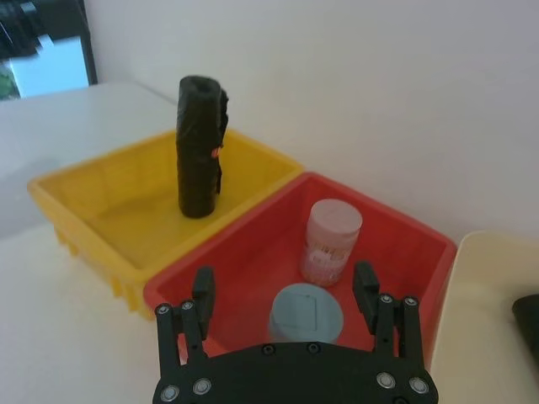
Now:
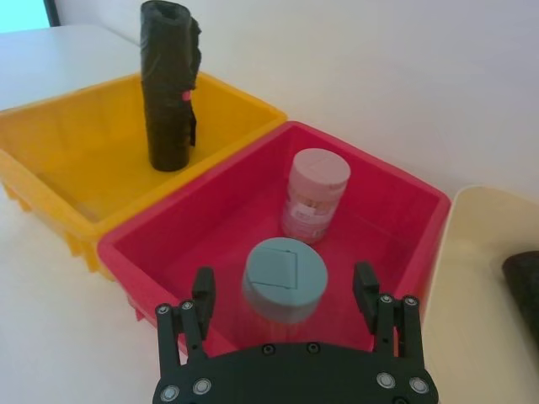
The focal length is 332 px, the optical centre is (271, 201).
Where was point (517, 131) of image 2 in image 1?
[516, 181]
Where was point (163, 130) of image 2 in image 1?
[194, 183]
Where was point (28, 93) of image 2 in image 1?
[73, 147]
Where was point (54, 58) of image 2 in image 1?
[95, 114]
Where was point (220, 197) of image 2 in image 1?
[245, 243]
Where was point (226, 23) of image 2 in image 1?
[247, 84]
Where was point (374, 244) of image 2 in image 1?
[387, 286]
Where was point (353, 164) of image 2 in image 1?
[364, 213]
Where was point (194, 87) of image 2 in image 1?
[221, 146]
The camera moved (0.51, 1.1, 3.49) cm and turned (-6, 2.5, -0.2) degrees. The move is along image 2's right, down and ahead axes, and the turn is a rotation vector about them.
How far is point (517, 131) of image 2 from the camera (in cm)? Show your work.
Match in image 1: (516, 181)
Lens distortion: small
Without the rotation = (516, 181) rotated by (6, -2.5, 0.2) degrees = (497, 148)
Shift in x = 497 − 517 = -20 px
Pixels from centre = 497 − 271 = 226 px
Depth = (focal length × move right − pixels from centre × move ahead) / shift = (332 × 0.51 − 226 × 3.49) / (-20) = (169.32 − 788.74) / (-20) = -619.42 / (-20) = 31.0 cm
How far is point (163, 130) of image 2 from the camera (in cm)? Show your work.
Match in image 1: (194, 183)
Lens distortion: small
Without the rotation = (194, 183) rotated by (6, -2.5, 0.2) degrees = (178, 147)
Shift in y = 147 − 130 = 17 px
Pixels from centre = 147 − 201 = -54 px
Depth = (focal length × move down − pixels from centre × move ahead) / shift = (332 × 1.1 − (-54) × 3.49) / 17 = (365.2 − (-188.46)) / 17 = 553.66 / 17 = 32.6 cm
